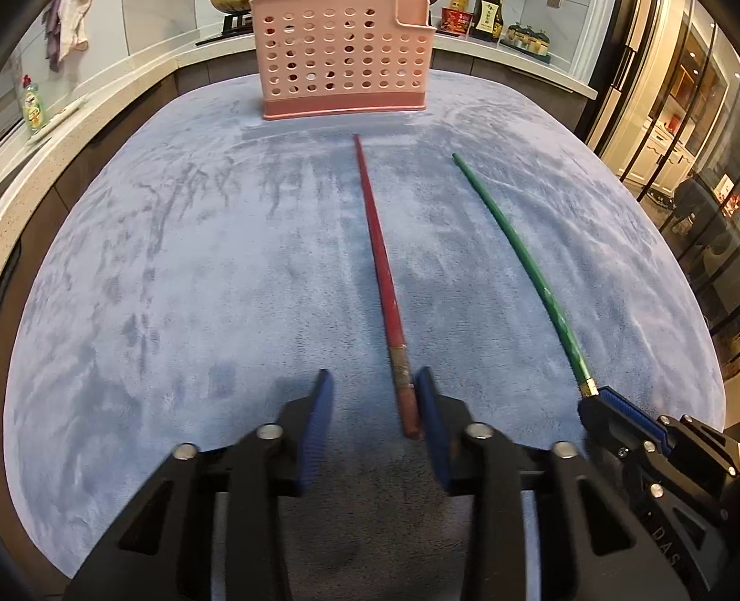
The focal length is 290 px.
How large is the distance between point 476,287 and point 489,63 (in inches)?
32.91

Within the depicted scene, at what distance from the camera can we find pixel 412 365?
0.127 meters

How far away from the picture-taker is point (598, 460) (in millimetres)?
99

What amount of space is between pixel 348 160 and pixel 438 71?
0.401 metres

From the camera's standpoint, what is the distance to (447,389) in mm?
122

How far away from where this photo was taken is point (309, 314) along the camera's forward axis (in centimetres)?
13.9

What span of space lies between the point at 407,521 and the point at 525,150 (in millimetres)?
329

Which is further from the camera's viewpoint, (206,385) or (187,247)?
(187,247)

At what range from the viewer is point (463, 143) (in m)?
0.238

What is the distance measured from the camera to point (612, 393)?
0.110 m

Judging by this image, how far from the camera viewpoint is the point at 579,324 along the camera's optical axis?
0.142 meters

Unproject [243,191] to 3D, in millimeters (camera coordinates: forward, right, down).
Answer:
(188, -92, -79)

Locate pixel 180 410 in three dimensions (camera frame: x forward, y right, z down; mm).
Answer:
(109, -88, 51)

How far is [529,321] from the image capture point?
5.60 inches

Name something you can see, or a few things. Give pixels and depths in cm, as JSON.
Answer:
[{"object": "long red chopstick", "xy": [381, 276], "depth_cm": 15.1}, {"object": "pink perforated plastic utensil caddy", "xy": [343, 56], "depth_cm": 21.2}, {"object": "blue-grey plush table cover", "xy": [182, 257], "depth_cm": 15.4}]

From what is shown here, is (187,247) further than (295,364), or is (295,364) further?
(187,247)

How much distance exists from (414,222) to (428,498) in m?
0.151

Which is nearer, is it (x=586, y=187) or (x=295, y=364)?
(x=295, y=364)
